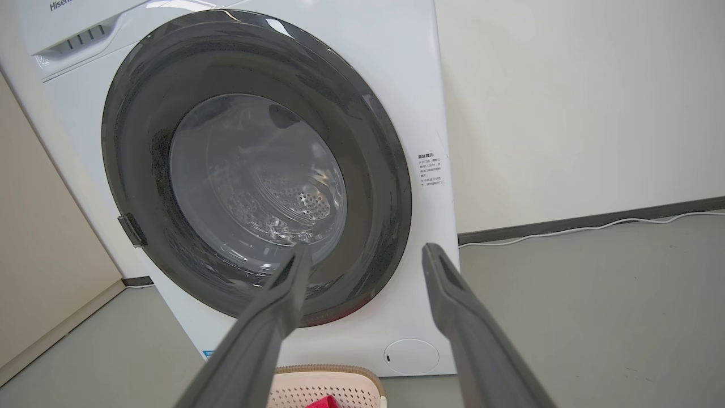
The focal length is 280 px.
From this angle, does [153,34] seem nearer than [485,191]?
Yes

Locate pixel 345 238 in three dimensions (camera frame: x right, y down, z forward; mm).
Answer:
(-24, 49, 395)

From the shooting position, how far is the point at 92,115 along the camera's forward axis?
40.6 centimetres

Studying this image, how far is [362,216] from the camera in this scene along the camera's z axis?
37.4 centimetres

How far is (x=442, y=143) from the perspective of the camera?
0.35 m

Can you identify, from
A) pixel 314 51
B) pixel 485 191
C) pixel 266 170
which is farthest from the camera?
pixel 485 191

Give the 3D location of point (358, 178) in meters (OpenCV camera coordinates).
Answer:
(-0.004, -0.033, 0.357)

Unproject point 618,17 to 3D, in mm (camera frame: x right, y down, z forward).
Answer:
(546, -400, 565)

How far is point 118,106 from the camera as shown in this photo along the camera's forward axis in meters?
0.37

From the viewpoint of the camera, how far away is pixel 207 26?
312 millimetres

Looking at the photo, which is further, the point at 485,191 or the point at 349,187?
the point at 485,191

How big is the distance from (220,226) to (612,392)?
2.346ft

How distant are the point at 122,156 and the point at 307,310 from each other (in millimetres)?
365

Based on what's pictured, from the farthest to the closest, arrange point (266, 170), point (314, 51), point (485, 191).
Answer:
point (485, 191)
point (266, 170)
point (314, 51)

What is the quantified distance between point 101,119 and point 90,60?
82 mm

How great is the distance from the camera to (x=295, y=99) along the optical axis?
342mm

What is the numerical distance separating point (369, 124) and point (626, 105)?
0.69 m

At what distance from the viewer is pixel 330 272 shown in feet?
1.36

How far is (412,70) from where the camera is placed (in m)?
0.32

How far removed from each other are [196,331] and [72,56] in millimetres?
516

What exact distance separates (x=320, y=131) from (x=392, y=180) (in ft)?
0.36

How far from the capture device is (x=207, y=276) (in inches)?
19.28

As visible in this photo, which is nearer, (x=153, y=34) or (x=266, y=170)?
(x=153, y=34)
